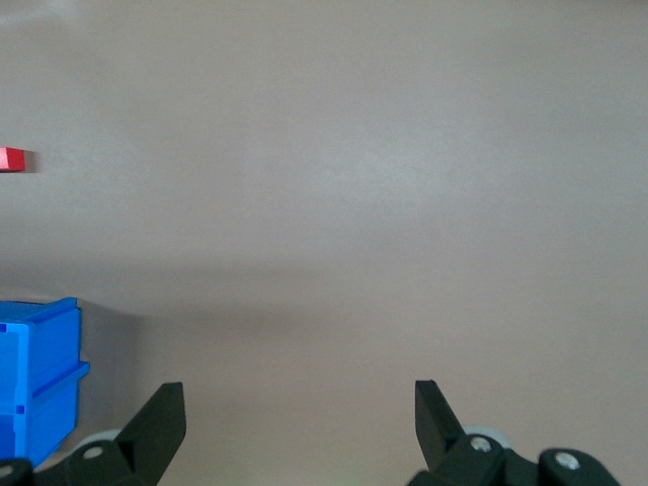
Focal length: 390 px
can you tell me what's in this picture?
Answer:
a mostly bare, plain greyish surface with a blue plastic bin and a small red block cut off at the left edge, and black gripper fingers poking in from the bottom.
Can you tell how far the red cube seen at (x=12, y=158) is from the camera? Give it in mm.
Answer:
639
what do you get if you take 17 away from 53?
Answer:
53 minus 17 is 36.
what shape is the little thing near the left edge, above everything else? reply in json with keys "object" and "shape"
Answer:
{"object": "small red block", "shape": "cube-like"}
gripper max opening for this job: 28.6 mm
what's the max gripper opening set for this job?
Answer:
the max gripper opening is set to 28.6 mm.
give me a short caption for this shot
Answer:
gripper over a nearly empty surface
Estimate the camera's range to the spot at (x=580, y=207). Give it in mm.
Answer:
666
